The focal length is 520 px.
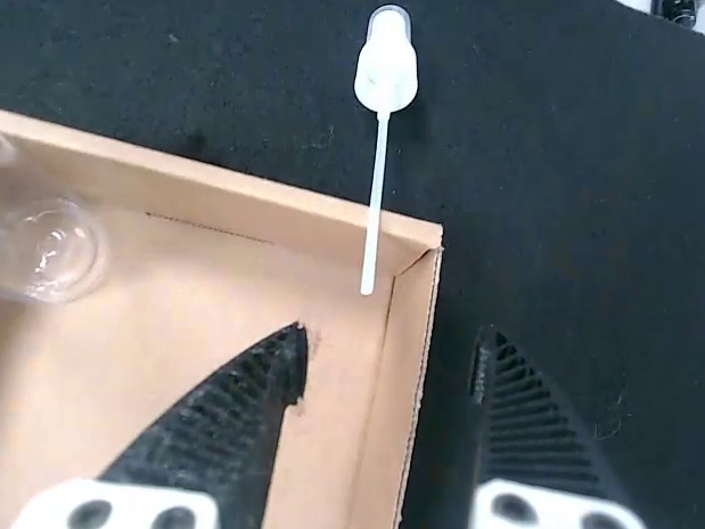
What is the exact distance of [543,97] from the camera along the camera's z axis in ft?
0.727

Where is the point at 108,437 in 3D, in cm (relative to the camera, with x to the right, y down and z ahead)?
(-8.7, 6.1, 18.5)

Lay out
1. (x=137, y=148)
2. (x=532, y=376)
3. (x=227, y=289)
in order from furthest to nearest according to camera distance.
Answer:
(x=227, y=289) > (x=137, y=148) > (x=532, y=376)

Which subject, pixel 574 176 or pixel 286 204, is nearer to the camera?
pixel 286 204

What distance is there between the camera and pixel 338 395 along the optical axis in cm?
19.6

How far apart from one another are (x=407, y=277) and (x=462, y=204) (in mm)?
45

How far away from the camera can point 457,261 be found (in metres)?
0.208

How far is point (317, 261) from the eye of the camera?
202mm

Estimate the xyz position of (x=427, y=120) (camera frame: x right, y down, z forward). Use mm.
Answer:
(31, -60, 215)

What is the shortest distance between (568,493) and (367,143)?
15.7 cm

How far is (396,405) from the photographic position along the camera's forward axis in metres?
0.168

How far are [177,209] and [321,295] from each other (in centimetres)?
6.2

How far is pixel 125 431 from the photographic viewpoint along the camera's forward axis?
185 millimetres

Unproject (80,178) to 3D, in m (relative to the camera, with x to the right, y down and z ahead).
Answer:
(-0.091, -0.029, 0.173)

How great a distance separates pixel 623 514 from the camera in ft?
0.253

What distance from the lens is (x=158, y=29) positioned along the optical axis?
8.25 inches

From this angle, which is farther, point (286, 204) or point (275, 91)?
point (275, 91)

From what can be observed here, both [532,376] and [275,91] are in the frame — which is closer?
[532,376]

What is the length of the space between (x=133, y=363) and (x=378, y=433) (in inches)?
3.63

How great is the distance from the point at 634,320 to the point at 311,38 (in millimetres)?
175

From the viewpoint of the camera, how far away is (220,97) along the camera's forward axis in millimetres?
208

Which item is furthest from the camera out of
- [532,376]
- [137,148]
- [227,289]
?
[227,289]

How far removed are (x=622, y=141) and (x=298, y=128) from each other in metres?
0.137
